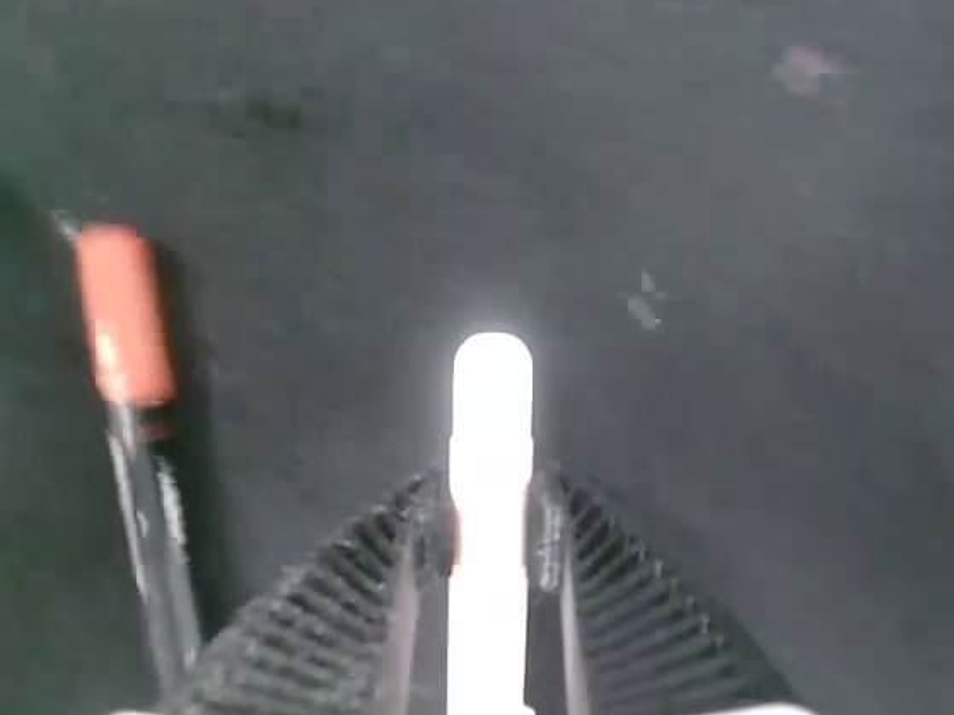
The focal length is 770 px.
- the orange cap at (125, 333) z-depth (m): 0.11
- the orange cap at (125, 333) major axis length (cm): 3
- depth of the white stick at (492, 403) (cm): 12
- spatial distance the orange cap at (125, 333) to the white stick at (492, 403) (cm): 6
